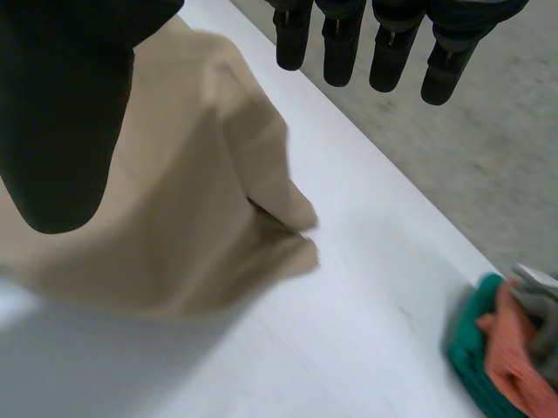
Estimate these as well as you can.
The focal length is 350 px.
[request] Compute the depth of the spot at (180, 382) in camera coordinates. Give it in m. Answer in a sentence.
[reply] In camera coordinates, the spot at (180, 382) has a depth of 0.187 m.
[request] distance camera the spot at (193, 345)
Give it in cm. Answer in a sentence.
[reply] The camera sees the spot at (193, 345) at a depth of 20.4 cm.
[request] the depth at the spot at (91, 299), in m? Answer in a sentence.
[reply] The distance from the camera to the spot at (91, 299) is 0.176 m.
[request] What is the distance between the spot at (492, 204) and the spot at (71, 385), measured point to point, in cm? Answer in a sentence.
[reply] The direct distance between the spot at (492, 204) and the spot at (71, 385) works out to 72.9 cm.
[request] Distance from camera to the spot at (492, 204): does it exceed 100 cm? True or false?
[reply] false
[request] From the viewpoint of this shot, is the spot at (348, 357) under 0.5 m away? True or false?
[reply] true
